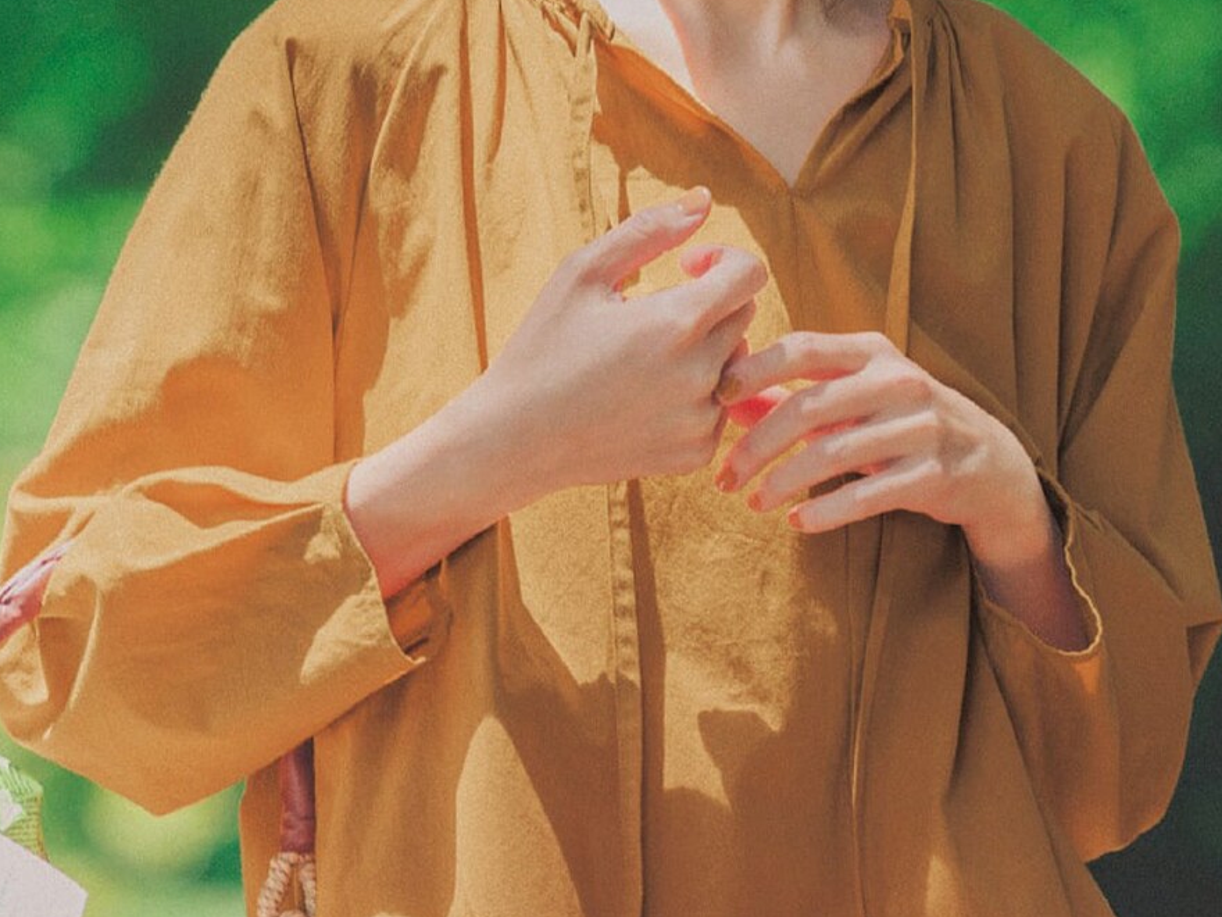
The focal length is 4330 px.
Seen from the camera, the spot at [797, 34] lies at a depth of 2.1 metres.
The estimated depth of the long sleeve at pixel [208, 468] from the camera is 2.0 metres.
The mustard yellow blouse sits 2.0 metres from the camera.
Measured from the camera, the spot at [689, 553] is 2.0 metres away.
